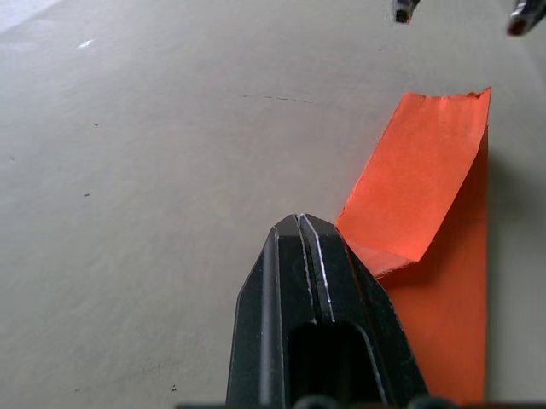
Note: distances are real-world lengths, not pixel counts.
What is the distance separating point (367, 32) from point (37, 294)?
0.679 ft

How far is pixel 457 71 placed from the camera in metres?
0.180

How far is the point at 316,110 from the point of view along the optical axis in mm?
150

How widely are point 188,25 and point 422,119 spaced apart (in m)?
0.141

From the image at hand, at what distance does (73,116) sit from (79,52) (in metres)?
0.053

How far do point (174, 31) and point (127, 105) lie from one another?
0.229ft

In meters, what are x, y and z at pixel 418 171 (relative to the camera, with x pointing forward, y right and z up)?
(0.122, 0.053, 0.012)

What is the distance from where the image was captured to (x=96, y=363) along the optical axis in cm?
8.1

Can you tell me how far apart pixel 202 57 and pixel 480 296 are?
159 mm

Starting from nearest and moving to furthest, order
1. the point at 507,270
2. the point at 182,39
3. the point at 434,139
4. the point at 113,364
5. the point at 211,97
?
the point at 113,364 < the point at 507,270 < the point at 434,139 < the point at 211,97 < the point at 182,39

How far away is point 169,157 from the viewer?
12.7 centimetres

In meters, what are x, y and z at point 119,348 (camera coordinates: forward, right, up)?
(0.083, -0.039, -0.036)

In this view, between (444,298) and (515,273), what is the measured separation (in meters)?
0.028

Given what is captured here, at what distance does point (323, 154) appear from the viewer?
132mm

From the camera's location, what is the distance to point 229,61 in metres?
0.170

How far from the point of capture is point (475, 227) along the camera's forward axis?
0.110 m

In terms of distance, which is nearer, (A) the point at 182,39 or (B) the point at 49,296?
(B) the point at 49,296

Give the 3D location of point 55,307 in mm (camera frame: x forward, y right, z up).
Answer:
(88, -58, -27)

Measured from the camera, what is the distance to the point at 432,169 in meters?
0.121

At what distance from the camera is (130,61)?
166mm

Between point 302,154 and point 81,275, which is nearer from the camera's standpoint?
point 81,275

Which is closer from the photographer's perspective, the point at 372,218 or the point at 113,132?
the point at 372,218

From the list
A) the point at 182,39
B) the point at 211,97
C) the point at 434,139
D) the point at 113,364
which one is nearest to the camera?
the point at 113,364
